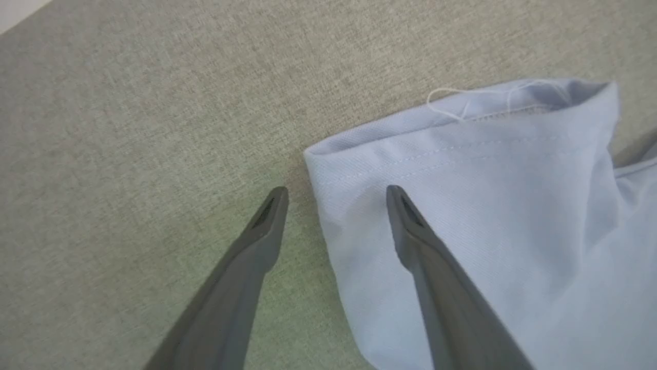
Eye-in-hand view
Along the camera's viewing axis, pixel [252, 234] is 80 mm out.
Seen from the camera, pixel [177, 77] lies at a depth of 93 mm.
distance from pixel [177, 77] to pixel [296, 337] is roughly 115 mm
